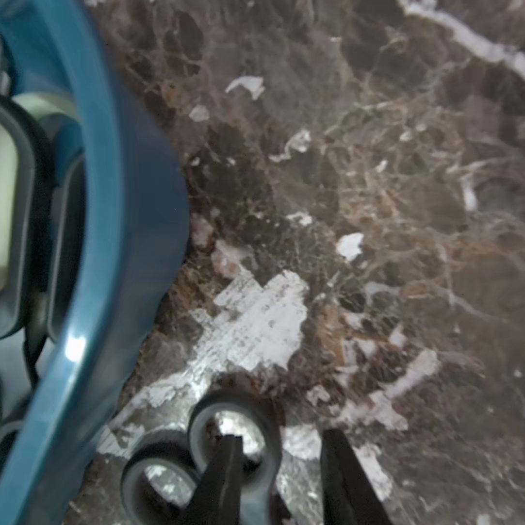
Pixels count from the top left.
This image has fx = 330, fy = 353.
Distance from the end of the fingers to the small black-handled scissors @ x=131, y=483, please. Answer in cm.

6.5 centimeters.

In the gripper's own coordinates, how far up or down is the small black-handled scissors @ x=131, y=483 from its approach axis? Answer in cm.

3.4 centimeters down.

